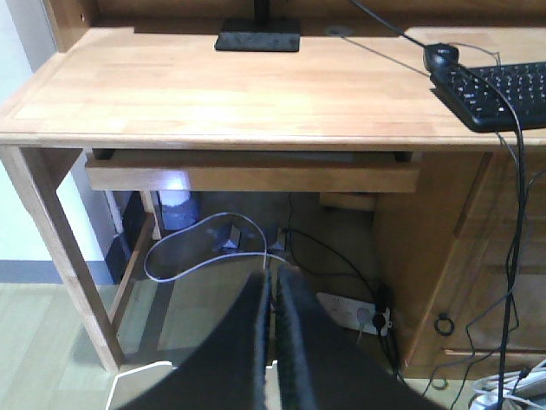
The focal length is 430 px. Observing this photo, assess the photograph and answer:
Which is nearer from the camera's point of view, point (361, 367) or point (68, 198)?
point (361, 367)

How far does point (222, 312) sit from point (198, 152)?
28.23 inches

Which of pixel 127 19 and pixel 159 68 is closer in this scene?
pixel 159 68

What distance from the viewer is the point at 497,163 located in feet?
2.177

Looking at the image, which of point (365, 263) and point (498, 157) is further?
point (365, 263)

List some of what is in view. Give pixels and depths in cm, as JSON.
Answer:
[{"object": "pull-out shelf", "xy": [251, 170], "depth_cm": 67.4}, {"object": "mouse", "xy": [440, 57], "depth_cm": 76.6}, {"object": "black keyboard", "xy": [507, 88], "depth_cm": 66.7}, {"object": "pale bluish container", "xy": [176, 201], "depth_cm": 149.2}]

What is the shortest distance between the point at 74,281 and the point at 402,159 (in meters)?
0.684

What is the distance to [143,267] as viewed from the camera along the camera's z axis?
1.399 metres

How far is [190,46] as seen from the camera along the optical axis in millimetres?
883

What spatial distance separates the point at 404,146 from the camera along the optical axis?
2.065 feet

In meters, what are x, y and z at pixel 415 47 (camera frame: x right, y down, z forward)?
(0.290, -0.322, 0.870)

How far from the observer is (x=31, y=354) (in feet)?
3.804

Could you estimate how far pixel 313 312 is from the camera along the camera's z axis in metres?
0.091

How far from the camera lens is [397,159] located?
0.685 m

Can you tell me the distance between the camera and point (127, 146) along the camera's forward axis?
2.081 ft

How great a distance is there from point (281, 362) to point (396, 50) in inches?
34.34

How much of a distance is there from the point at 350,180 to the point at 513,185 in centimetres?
26.1

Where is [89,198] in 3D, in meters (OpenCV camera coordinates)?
(-0.488, -0.017, 1.155)
